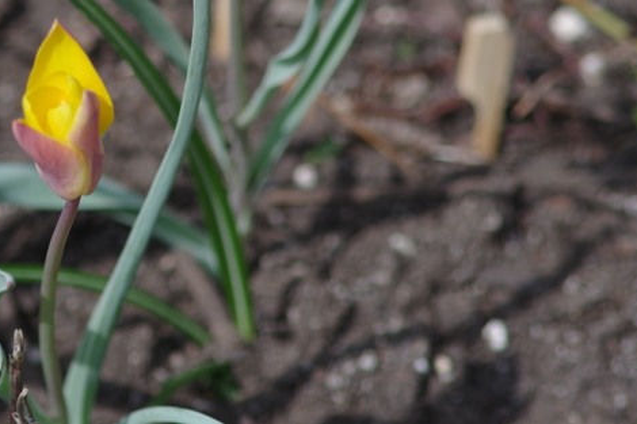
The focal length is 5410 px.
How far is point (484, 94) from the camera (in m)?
1.287
